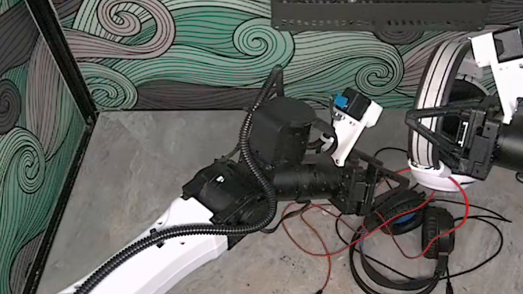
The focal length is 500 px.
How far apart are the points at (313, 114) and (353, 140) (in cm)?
8.0
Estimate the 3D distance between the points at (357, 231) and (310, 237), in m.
0.099
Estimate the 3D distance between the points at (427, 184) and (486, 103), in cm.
17.4
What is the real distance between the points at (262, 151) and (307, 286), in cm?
47.7
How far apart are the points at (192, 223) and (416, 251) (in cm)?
60.9
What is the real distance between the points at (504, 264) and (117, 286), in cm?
77.5
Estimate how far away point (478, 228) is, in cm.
103.8
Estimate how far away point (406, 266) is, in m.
0.977
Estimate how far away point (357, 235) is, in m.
0.985
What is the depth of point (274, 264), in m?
0.982
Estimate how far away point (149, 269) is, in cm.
46.5
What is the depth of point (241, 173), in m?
0.575
